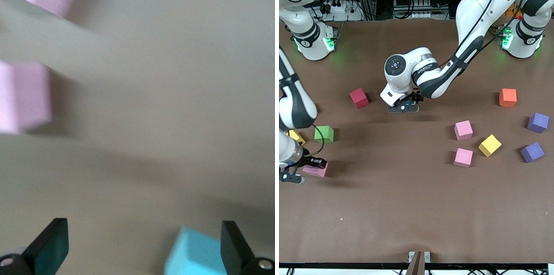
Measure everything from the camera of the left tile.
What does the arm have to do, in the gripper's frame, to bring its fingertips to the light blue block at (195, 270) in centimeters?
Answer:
right: 4.2, then down: 7.3, then forward: 7.6
